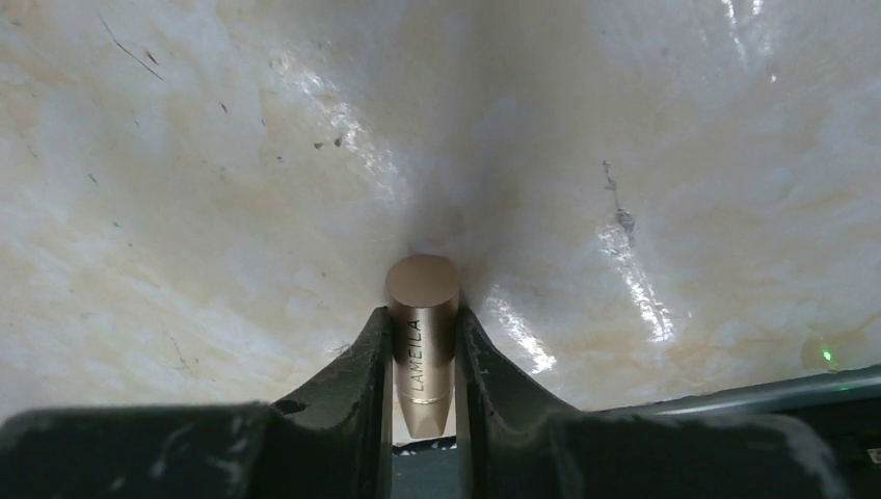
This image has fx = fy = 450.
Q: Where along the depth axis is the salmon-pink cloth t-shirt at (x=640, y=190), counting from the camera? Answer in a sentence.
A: I can't answer that: there isn't a salmon-pink cloth t-shirt in the photo.
